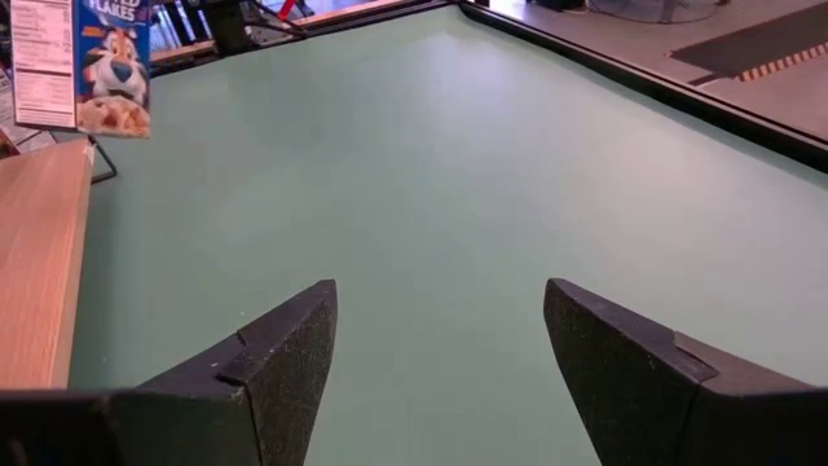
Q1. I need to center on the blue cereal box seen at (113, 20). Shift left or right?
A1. left

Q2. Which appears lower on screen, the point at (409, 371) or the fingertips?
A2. the point at (409, 371)

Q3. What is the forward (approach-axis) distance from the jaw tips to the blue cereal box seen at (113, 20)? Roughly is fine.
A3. 23 centimetres

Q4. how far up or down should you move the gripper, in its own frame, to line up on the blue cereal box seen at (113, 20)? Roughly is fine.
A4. 9 centimetres up

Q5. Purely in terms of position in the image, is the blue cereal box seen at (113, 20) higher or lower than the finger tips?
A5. higher

